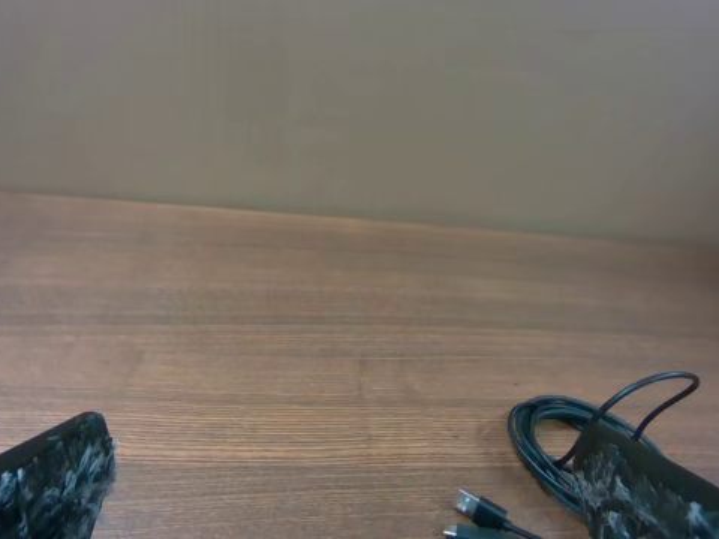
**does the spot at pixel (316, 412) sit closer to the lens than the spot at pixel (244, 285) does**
yep

